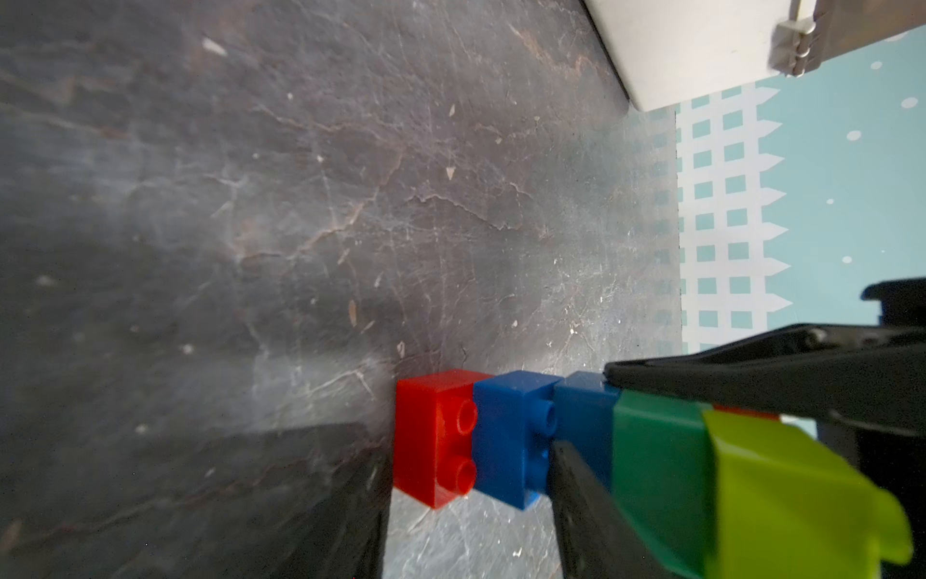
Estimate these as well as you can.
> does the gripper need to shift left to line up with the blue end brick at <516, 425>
No
